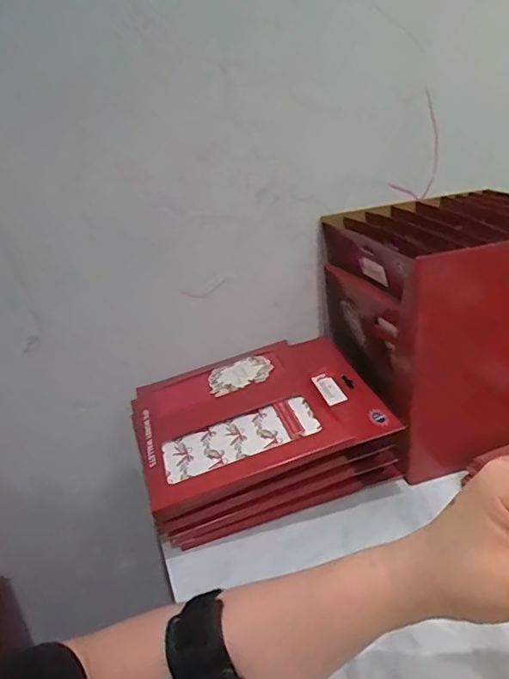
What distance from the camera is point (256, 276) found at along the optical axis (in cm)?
63.2

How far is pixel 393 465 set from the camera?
0.541 meters

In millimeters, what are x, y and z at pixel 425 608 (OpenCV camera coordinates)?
(89, 141, 276)

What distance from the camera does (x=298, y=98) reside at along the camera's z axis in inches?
22.23

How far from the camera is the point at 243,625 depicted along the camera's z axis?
0.311 metres

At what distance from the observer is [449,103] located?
648mm

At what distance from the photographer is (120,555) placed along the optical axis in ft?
2.276

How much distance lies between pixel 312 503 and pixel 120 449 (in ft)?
0.844

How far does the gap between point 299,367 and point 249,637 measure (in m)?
0.320

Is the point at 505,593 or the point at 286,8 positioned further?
the point at 286,8

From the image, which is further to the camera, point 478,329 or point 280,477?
point 478,329

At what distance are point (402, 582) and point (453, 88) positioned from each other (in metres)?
0.602

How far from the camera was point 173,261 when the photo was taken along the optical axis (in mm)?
561

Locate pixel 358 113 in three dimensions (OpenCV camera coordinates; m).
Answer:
(0.129, -0.280, 0.652)

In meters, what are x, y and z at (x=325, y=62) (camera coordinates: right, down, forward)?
(0.073, -0.286, 0.545)

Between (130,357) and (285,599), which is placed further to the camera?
(130,357)

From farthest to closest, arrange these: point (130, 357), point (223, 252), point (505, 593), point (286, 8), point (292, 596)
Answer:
point (130, 357) > point (223, 252) > point (286, 8) > point (292, 596) > point (505, 593)

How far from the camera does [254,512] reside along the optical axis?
49.7 cm

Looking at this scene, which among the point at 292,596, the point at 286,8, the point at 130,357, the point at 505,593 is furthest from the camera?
the point at 130,357

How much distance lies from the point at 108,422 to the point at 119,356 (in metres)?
0.088

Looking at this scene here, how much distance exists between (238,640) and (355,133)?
1.952ft

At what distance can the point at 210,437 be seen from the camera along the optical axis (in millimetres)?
501

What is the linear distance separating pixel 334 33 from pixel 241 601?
1.669 ft
